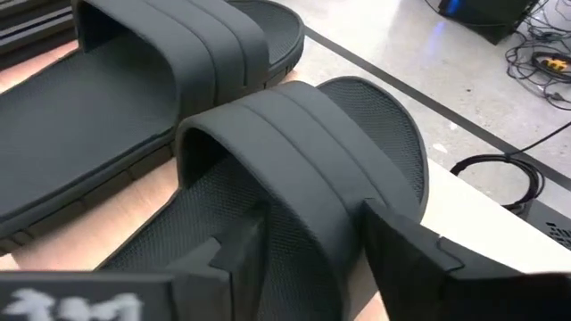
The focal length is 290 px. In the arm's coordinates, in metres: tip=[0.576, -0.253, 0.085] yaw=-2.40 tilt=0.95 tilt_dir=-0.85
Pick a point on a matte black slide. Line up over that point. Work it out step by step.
Matte black slide: pixel (290, 150)
Going straight down, the gripper lands at: (314, 211)
Error right in the image ~ -0.010 m
Error up in the image ~ 0.017 m
Image right, in the arm's axes = (cos(yaw), sin(yaw)) = (cos(-2.40), sin(-2.40)) = (-0.737, -0.675)
Image up, in the arm's axes = (-sin(yaw), cos(yaw)) = (0.675, -0.737)
Move = error right * image right + error up * image up = -0.010 * (-0.737, -0.675) + 0.017 * (0.675, -0.737) = (0.019, -0.006) m
Goal = tip + move = (0.576, -0.253) + (0.019, -0.006) = (0.595, -0.259) m
Length of the move = sqrt(0.019**2 + (-0.006)**2) = 0.01992 m
Lined up before moving (within 0.02 m)? 0.01992 < 0.02, so yes
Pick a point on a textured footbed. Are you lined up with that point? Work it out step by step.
Textured footbed: pixel (300, 295)
Going straight down, the gripper lands at: (314, 211)
Error right in the image ~ -0.005 m
Error up in the image ~ -0.024 m
Image right, in the arm's axes = (cos(yaw), sin(yaw)) = (cos(-2.40), sin(-2.40)) = (-0.737, -0.675)
Image up, in the arm's axes = (-sin(yaw), cos(yaw)) = (0.675, -0.737)
Move = error right * image right + error up * image up = -0.005 * (-0.737, -0.675) + (-0.024) * (0.675, -0.737) = (-0.013, 0.021) m
Goal = tip + move = (0.576, -0.253) + (-0.013, 0.021) = (0.563, -0.232) m
Length of the move = sqrt((-0.013)**2 + 0.021**2) = 0.025 m
Lined up (within 0.02 m)? 0.025 >= 0.02, so no
